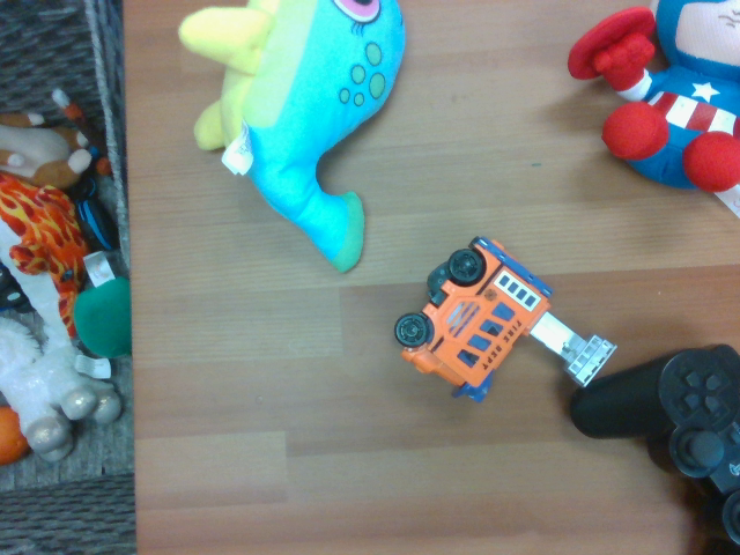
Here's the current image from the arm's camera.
the point at [250, 213] camera range: 47 centimetres
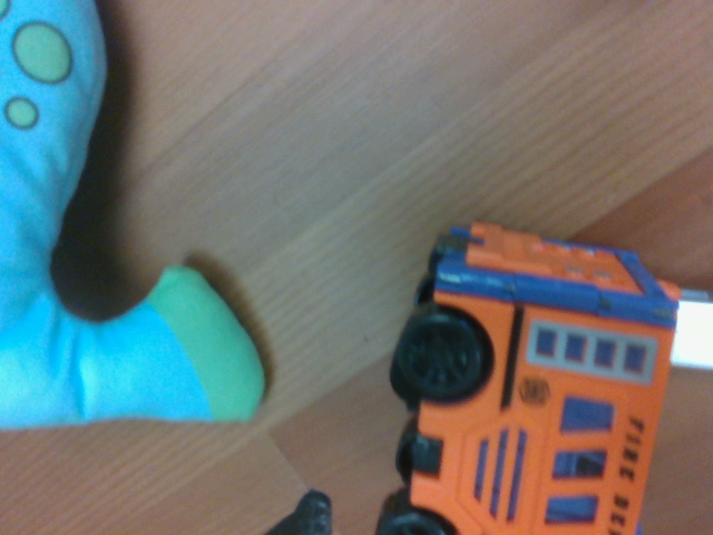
the point at [26, 191] camera range: 19 centimetres
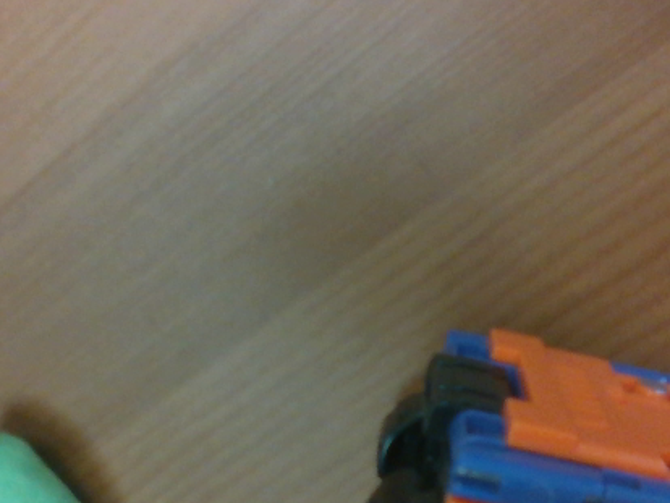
the point at [259, 198] camera range: 18 centimetres
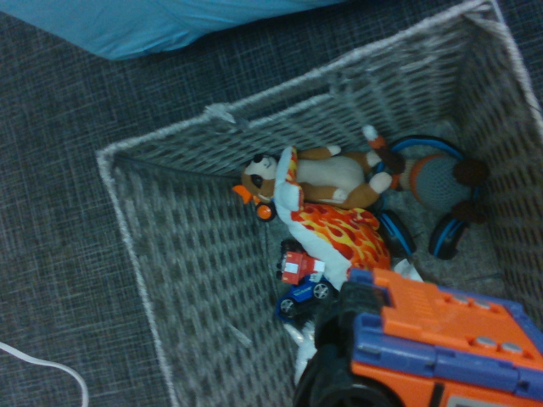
the point at [146, 290] camera range: 29 centimetres
